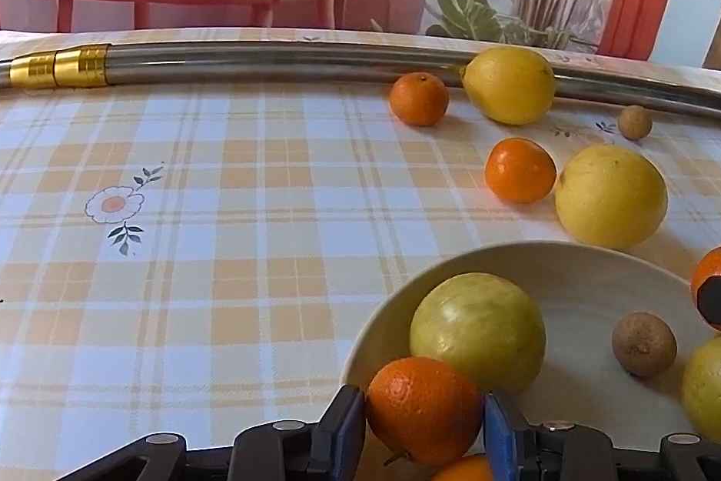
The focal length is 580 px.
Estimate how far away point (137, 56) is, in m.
0.345
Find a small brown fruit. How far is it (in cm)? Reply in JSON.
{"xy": [642, 342], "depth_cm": 22.3}
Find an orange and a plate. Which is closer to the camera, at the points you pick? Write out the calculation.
Orange: at (424, 408), depth ≈ 14.0 cm
Plate: at (583, 289), depth ≈ 25.3 cm
Compare the depths: 14.0 < 25.3
Closer: orange
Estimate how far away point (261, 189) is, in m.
0.293
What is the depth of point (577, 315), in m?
0.251
